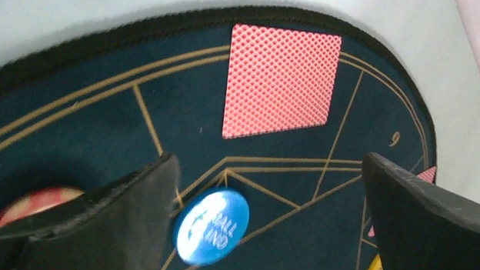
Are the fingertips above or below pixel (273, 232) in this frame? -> Above.
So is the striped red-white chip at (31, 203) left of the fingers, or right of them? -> Left.
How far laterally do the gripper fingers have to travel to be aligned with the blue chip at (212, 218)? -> Left 34 millimeters.
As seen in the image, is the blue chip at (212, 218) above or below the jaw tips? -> Below.
